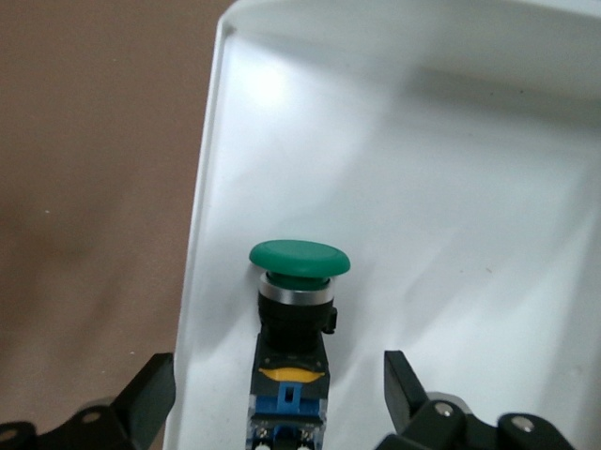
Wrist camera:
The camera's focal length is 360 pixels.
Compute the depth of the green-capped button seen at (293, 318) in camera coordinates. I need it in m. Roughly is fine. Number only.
0.18
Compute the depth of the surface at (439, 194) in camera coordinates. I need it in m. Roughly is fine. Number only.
0.23
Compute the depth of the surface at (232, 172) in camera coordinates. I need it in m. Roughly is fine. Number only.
0.22
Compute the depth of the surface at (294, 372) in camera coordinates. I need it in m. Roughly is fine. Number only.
0.17
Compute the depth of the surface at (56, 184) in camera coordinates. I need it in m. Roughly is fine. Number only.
0.23
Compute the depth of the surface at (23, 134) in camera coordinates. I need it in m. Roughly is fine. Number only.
0.23
